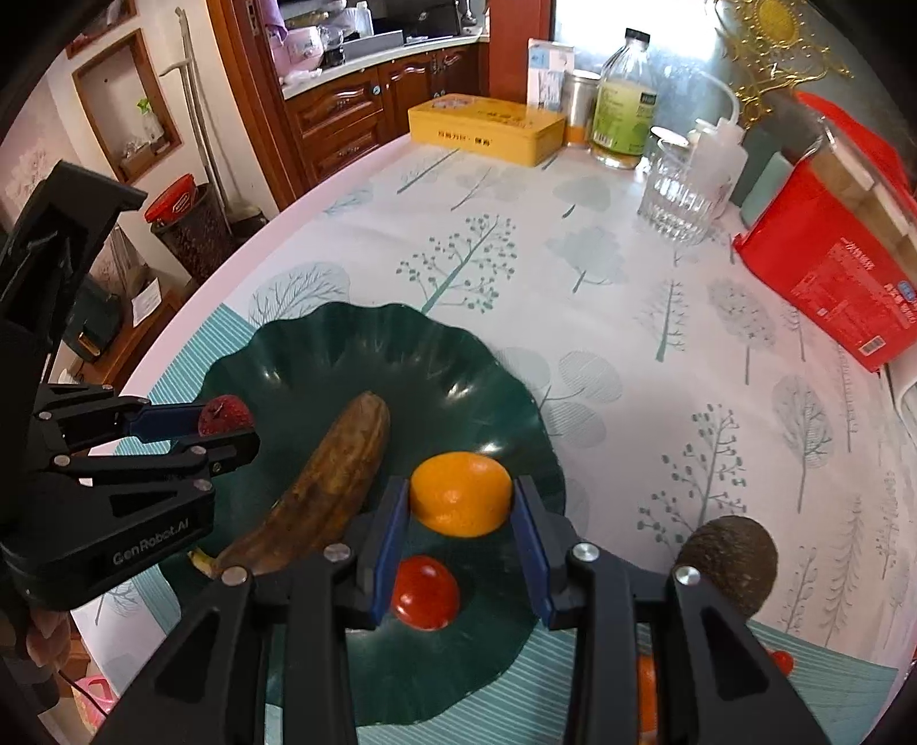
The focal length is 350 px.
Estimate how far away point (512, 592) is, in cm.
14.3
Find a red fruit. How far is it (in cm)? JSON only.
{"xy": [424, 598], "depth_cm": 13.3}
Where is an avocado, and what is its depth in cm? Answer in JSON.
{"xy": [733, 552], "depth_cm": 11.1}
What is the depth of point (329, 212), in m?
0.304
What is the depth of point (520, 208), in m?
0.292
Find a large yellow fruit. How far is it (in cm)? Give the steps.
Location: (459, 492)
Endpoints: (460, 451), (460, 537)
Size in pixels = 537 − 451 = 86 px
Actual size ≈ 2.8 cm
Depth = focal length × actual size / size in pixels = 350 × 2.8 / 86 = 11.4 cm
